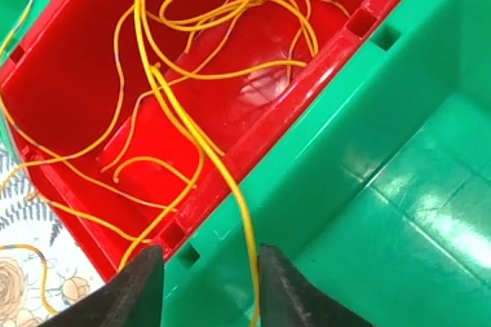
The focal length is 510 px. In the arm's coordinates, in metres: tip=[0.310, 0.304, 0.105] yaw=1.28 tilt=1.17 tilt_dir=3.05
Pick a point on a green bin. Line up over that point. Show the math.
Green bin: at (445, 191)
Spot straight below the gripper: (226, 261)
Error right in the picture ≈ 0.065 m
Error up in the picture ≈ 0.032 m
Picture right, in the arm's axes = (cos(yaw), sin(yaw)) = (cos(1.28), sin(1.28)) = (0.287, 0.958)
Picture up, in the arm's axes = (-sin(yaw), cos(yaw)) = (-0.958, 0.287)
Move = error right × picture right + error up × picture up = 0.065 × (0.287, 0.958) + 0.032 × (-0.958, 0.287) = (-0.012, 0.071) m
Target = tip + move = (0.310, 0.304) + (-0.012, 0.071) = (0.298, 0.375) m
Distance to move = √((-0.012)² + 0.071²) = 0.072 m
Lined up to begin with (within 0.02 m)? 0.072 ≥ 0.02, so no
